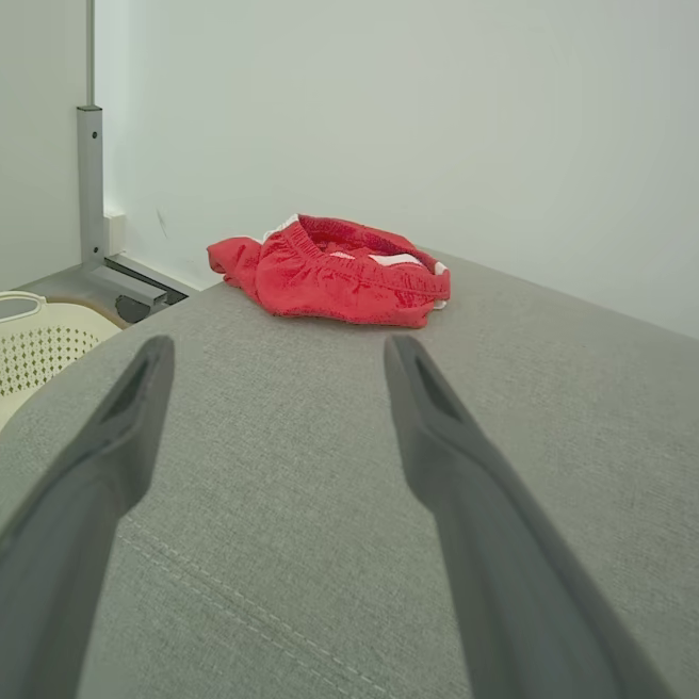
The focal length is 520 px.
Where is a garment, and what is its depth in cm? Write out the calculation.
Location: (330, 269)
Edges: (209, 257), (449, 281)
Apparent span = sqrt((449 - 209)^2 + (281 - 257)^2) = 241 px
Actual span ≈ 21.3 cm
Distance from the camera = focal length * actual span / apparent span = 520 * 21.3 / 241 = 46.0 cm
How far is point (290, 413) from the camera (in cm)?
31.7
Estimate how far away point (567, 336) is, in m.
0.426
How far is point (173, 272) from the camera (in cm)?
108.2
